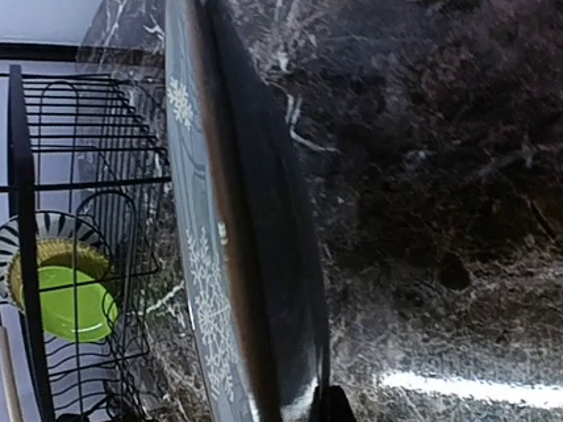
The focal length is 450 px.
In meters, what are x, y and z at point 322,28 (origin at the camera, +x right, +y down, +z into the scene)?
(0.023, -0.105, 0.244)

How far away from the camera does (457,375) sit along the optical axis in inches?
7.47

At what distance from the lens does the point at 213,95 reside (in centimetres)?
6.0

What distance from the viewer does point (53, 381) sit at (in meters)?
0.81

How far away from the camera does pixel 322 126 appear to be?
0.25 meters

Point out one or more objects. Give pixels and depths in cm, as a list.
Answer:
- plate [238,257]: 5.9 cm

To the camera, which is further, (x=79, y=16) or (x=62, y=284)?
(x=79, y=16)

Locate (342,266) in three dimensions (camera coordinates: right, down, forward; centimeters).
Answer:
(3.4, 3.1, 24.7)

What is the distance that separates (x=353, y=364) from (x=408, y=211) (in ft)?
0.32

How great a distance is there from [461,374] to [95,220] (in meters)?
0.69

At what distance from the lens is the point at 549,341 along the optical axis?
15.2 cm

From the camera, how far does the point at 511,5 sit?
152 millimetres

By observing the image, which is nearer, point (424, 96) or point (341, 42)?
point (424, 96)

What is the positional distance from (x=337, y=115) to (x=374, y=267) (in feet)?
0.28

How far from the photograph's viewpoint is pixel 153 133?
473 millimetres

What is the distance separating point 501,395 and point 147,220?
42.2 cm

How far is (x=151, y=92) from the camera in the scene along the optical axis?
474 millimetres

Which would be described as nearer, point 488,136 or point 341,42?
point 488,136
